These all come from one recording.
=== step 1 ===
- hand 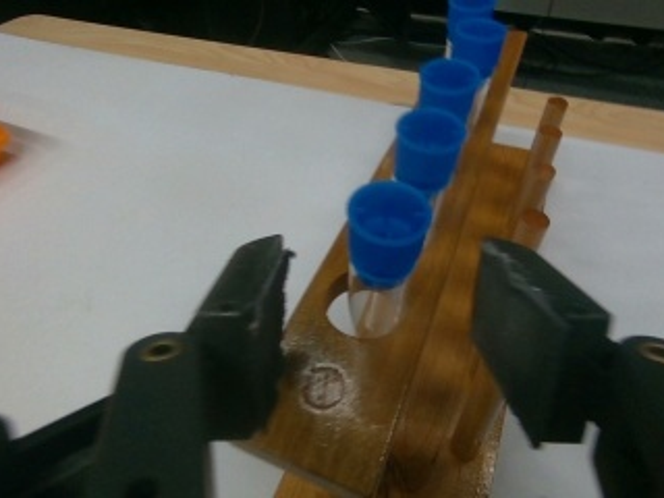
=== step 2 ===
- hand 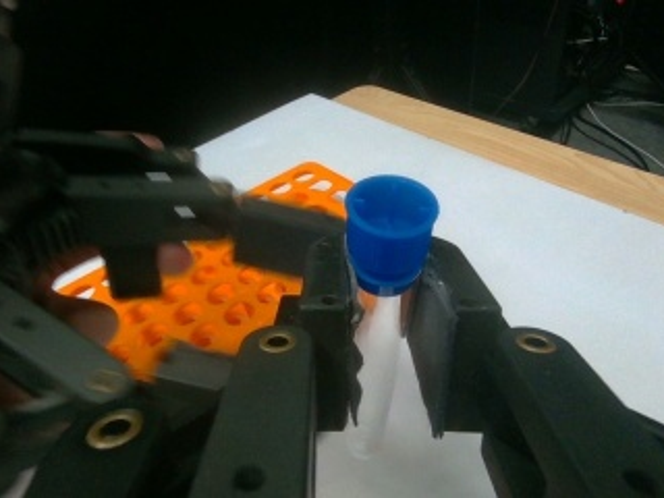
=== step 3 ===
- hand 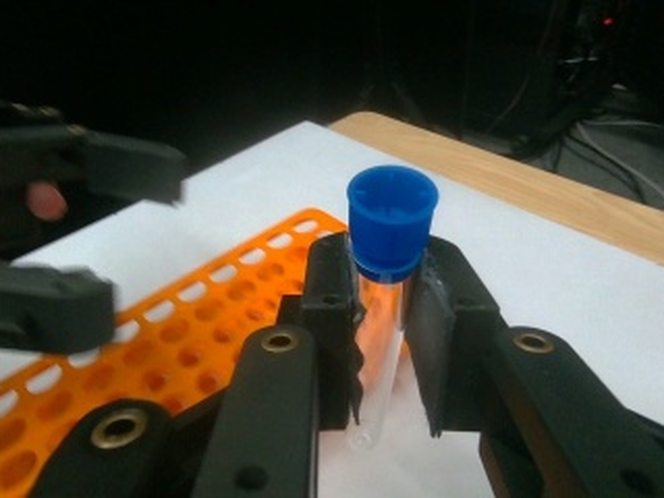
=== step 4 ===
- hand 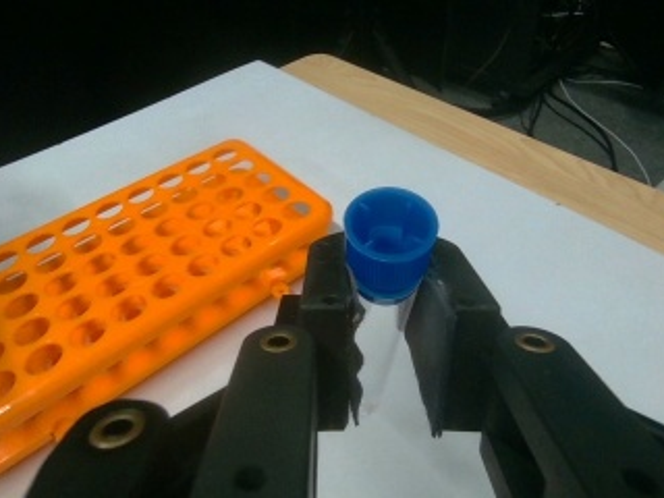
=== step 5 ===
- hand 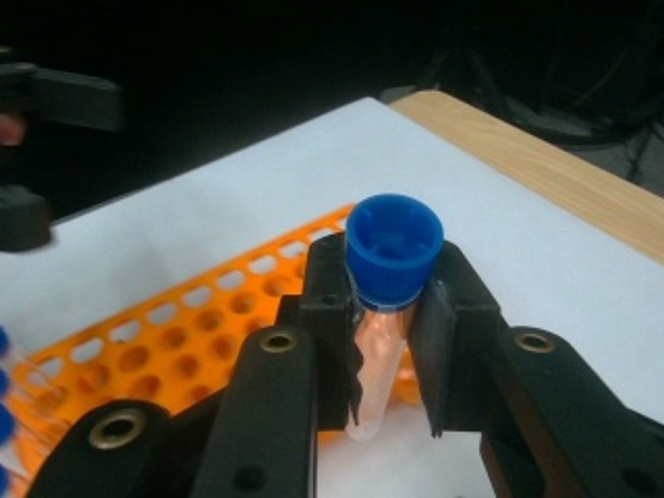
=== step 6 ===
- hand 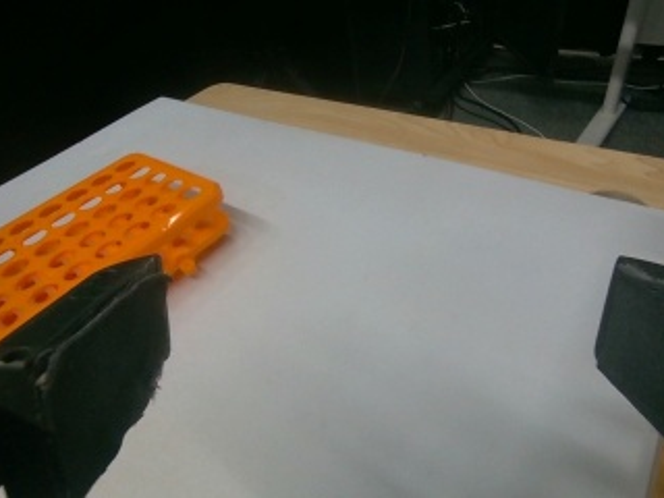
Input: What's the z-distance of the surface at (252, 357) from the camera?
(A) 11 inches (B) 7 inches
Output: (A)
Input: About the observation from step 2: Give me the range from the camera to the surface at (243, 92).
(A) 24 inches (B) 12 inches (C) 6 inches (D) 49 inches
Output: (D)
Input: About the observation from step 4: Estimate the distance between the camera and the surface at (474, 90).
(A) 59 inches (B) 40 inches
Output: (A)
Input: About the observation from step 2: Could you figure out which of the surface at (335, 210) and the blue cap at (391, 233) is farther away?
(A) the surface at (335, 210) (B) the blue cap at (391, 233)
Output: (A)
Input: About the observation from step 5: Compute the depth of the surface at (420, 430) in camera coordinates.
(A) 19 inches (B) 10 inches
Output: (B)
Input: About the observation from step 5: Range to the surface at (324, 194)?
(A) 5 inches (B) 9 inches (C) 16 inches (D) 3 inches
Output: (C)
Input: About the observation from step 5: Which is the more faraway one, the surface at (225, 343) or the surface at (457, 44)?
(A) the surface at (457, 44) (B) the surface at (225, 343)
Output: (A)
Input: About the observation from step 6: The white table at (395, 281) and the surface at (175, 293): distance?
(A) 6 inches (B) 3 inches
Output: (A)
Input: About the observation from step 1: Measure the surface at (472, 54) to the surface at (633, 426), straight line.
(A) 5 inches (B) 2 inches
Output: (A)
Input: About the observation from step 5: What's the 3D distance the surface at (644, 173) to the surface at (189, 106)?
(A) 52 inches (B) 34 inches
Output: (A)
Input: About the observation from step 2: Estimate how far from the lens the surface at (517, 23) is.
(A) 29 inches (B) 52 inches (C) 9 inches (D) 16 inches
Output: (B)
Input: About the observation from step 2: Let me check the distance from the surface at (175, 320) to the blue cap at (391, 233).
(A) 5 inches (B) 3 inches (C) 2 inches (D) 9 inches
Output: (D)
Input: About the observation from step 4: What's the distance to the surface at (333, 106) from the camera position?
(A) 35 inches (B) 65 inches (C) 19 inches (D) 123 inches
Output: (C)
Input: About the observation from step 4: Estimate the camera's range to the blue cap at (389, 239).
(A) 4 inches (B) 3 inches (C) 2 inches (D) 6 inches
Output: (B)
